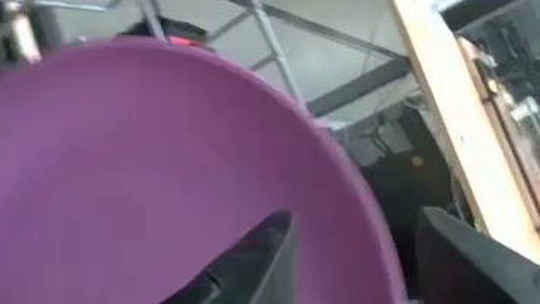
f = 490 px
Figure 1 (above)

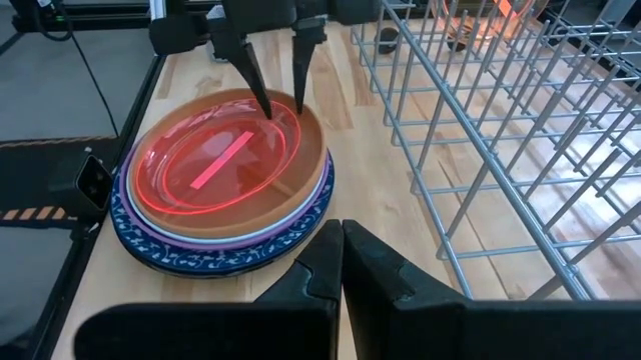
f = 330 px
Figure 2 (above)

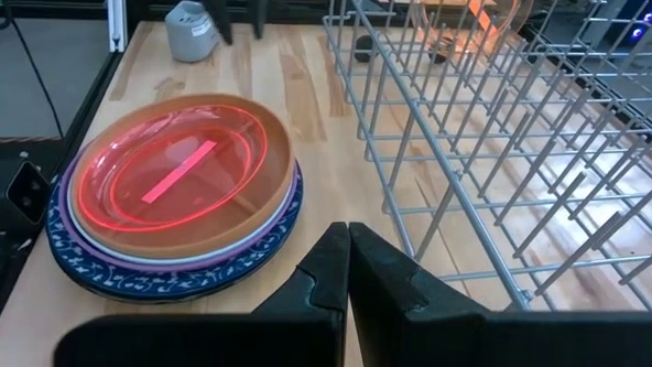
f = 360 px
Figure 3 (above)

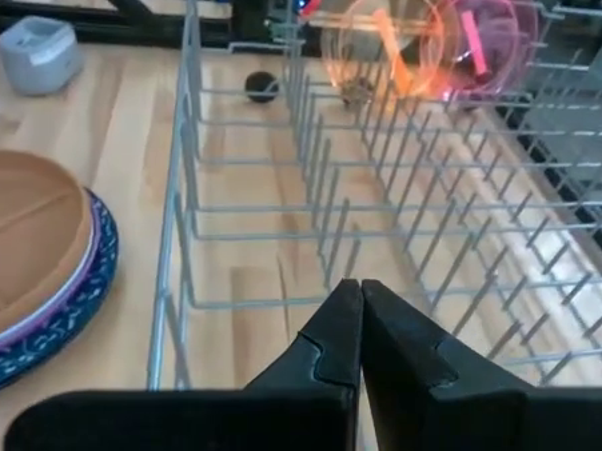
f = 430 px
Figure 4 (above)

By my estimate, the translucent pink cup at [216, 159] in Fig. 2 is 12.4 inches from the camera.
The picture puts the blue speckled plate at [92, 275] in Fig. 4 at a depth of 13.1 inches.
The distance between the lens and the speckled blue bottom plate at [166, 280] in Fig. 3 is 10.1 inches.
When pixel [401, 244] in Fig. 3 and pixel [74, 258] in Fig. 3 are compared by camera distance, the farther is pixel [401, 244] in Fig. 3.
